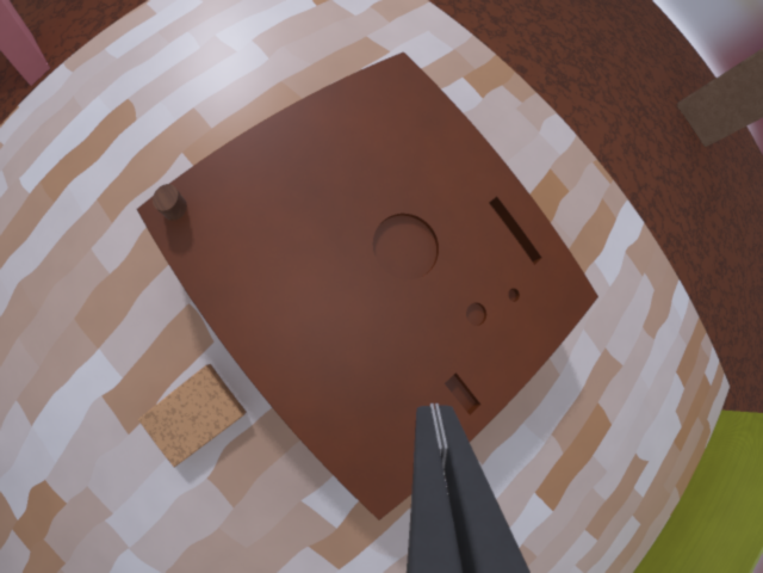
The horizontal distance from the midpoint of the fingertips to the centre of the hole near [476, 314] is 5.9 centimetres.
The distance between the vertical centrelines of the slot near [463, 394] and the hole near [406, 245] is 7.8 centimetres.
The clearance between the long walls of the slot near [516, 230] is 0.8 centimetres.
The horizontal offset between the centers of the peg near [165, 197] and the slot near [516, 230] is 17.8 centimetres.
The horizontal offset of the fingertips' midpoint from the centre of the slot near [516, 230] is 11.0 centimetres.
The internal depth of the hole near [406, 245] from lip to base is 0.4 centimetres.
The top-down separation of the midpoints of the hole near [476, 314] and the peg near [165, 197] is 15.8 centimetres.
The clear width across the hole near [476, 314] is 1.2 centimetres.
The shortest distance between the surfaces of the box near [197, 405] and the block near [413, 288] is 2.5 centimetres.
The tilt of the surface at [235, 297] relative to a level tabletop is 0°.
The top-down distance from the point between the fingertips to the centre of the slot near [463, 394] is 4.2 centimetres.
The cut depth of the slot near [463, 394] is 0.6 centimetres.
